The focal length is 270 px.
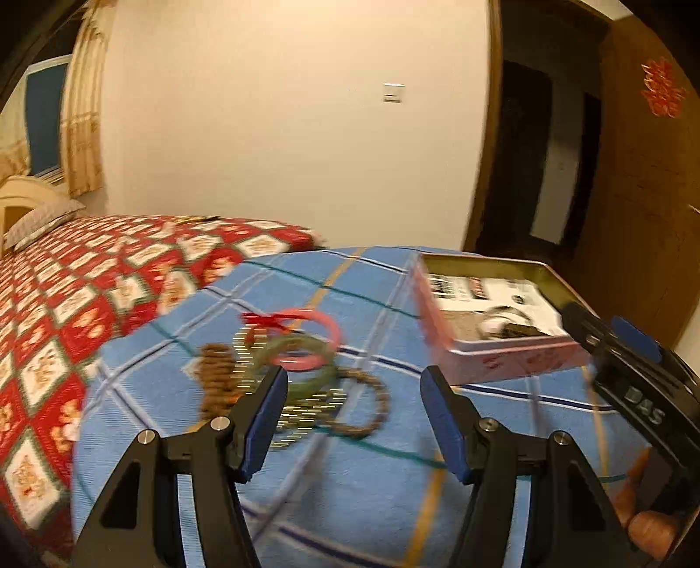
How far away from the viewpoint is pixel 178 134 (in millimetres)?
1247

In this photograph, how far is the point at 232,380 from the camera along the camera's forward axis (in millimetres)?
163

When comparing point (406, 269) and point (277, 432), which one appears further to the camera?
point (406, 269)

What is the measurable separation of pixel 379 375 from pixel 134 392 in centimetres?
19.8

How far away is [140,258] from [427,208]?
122.0 cm

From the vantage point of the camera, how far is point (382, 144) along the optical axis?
1.126m

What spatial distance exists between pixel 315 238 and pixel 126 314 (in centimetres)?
42.4

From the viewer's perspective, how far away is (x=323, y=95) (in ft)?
3.401

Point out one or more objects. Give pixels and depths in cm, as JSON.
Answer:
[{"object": "blue cloth", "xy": [359, 494], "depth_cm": 12.9}]

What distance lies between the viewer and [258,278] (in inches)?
12.03

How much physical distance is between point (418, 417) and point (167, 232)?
59.2cm

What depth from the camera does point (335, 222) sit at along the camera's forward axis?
1403 mm

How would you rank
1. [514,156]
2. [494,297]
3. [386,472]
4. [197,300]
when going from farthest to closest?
[514,156] → [494,297] → [197,300] → [386,472]

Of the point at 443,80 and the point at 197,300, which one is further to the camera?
the point at 443,80

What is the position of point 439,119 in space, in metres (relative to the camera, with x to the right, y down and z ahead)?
(0.401, -0.841, 0.991)

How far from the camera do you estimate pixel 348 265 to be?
34.7 centimetres

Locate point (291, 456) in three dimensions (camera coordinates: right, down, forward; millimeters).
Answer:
(-39, 98, 147)

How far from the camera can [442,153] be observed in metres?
1.079
